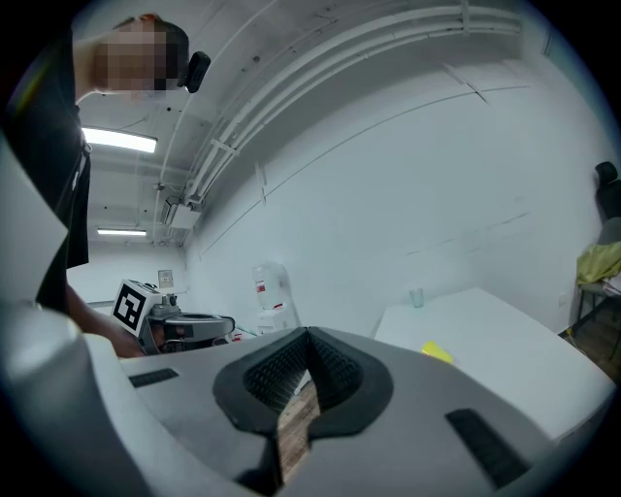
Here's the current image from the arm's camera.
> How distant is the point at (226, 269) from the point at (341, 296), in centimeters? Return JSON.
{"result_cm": 178.2}
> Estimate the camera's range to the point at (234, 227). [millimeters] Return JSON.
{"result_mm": 1922}
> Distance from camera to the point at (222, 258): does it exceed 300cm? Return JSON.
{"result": false}
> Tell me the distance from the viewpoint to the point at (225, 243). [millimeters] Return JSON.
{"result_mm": 2055}
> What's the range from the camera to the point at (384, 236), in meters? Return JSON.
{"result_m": 0.956}
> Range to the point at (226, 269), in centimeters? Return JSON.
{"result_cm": 203.8}
